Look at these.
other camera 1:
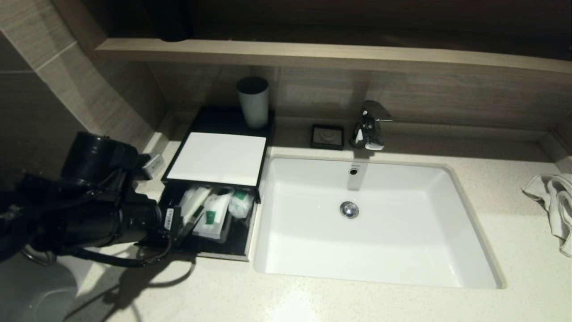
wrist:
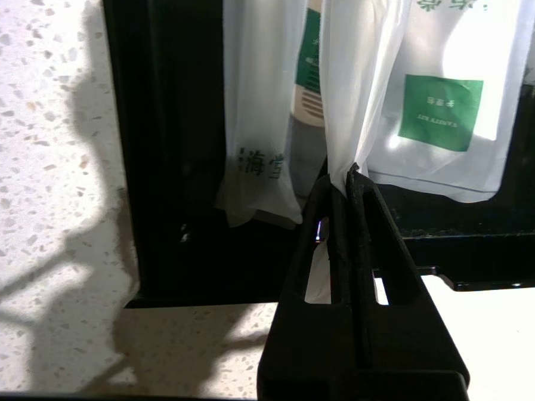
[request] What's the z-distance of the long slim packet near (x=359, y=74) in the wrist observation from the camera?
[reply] 133mm
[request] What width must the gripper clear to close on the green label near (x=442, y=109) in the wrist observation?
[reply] 29mm
